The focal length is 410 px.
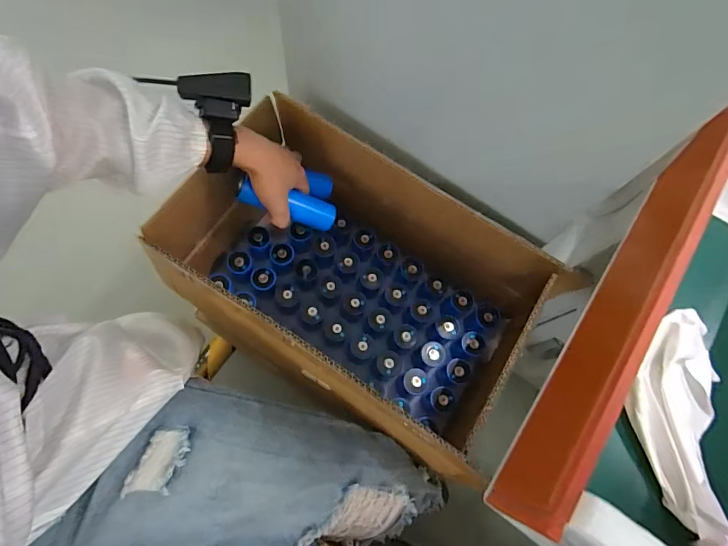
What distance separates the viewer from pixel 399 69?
0.626 m

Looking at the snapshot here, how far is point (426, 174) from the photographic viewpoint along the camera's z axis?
21.22 inches

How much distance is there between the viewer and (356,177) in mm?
598

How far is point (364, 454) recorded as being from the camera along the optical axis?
478mm

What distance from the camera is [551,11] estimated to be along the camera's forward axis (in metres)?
0.542

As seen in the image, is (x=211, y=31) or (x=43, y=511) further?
(x=211, y=31)

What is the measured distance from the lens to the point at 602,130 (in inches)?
27.68

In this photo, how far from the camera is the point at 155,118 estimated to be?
1.143ft

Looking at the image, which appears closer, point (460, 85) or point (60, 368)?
point (60, 368)

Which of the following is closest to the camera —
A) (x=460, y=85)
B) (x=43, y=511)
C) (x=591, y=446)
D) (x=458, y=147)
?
(x=591, y=446)

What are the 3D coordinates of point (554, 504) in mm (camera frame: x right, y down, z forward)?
(116, 141, 258)

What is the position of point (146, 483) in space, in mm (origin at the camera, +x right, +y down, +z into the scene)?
(-215, 207, 398)

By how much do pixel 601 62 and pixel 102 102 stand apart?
0.651m

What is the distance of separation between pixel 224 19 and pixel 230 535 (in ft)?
1.980

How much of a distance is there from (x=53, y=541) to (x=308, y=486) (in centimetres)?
23.0

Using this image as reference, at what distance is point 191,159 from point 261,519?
38.1cm

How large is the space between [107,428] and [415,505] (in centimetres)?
34.2

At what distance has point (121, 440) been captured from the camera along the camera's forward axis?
0.378 m

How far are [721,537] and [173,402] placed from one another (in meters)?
0.490

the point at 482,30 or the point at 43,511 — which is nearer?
the point at 43,511

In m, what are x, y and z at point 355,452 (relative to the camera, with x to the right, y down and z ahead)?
(-0.011, 0.207, 0.476)

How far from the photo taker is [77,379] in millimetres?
383

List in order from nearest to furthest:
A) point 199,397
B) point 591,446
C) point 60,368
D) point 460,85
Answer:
point 591,446, point 60,368, point 199,397, point 460,85
